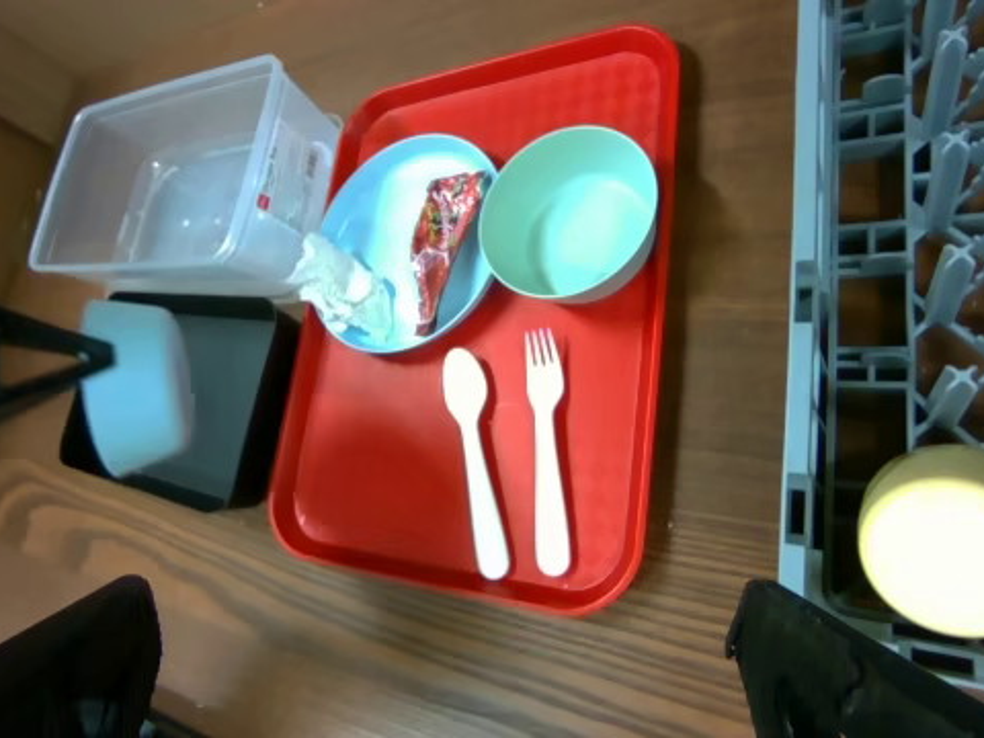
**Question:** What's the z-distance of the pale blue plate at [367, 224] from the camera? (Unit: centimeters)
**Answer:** 57.1 cm, roughly.

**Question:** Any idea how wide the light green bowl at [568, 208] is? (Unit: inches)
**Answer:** 4.4 in, roughly.

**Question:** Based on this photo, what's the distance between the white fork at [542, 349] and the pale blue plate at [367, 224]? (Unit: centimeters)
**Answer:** Around 20.9 cm, point to point.

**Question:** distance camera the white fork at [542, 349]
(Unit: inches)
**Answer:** Close to 17.8 in.

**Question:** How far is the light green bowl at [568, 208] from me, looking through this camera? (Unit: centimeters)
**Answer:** 46.9 cm.

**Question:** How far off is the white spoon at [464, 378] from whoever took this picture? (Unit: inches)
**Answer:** Its depth is about 18.6 in.

